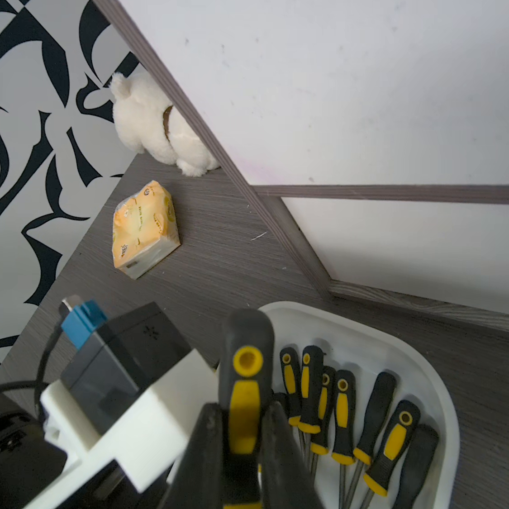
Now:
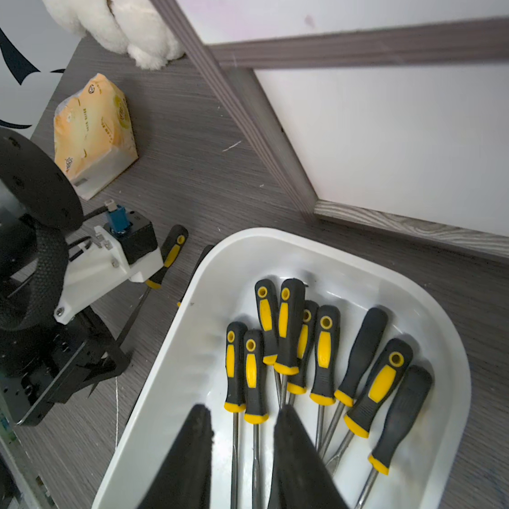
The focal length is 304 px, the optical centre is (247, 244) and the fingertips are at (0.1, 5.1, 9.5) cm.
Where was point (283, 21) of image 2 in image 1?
[298, 178]
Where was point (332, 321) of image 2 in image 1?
[348, 384]
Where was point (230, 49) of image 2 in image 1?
[265, 188]
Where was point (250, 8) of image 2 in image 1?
[279, 172]
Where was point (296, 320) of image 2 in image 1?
[316, 383]
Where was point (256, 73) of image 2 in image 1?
[282, 198]
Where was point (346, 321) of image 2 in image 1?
[360, 384]
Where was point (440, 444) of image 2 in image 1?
[437, 492]
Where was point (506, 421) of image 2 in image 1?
out of view
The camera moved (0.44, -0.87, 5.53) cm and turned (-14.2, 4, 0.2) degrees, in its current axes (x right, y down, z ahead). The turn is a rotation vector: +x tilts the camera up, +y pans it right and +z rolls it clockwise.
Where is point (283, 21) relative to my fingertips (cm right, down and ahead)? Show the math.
Same point in image 1: (298, 178)
Lens distortion: small
With the camera's turn undone = (298, 178) rotated by (14.2, -4, -0.2) degrees = (280, 94)
Shift in y = 94 − 21 = 73 px
Pixels from centre = 94 − 244 = -150 px
Depth = (focal length × move down − pixels from centre × move ahead) ÷ shift = (304 × (-0.87) − (-150) × 5.53) ÷ 73 = (-264.48 − (-829.5)) ÷ 73 = 565.02 ÷ 73 = 7.7 cm
Right of the camera ≈ 0.9 cm
Down from the camera ≈ -5.3 cm
Offset = (right, down, depth) − fingertips = (0.9, -5.3, 7.7) − (0.1, 5.1, 9.5) = (0.8, -10.4, -1.8) cm
If I closed now, would that point be between the fingertips? no
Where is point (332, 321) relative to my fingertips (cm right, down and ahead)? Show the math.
Same point in image 1: (348, 384)
Lens distortion: small, but non-square pixels can throw off triangulation
Depth ≈ 20.6 cm
Right of the camera ≈ 5.8 cm
Down from the camera ≈ 4.9 cm
Offset = (right, down, depth) − fingertips = (5.8, 4.9, 20.6) − (0.1, 5.1, 9.5) = (5.7, -0.2, 11.1) cm
If I closed now, would that point be between the fingertips? no
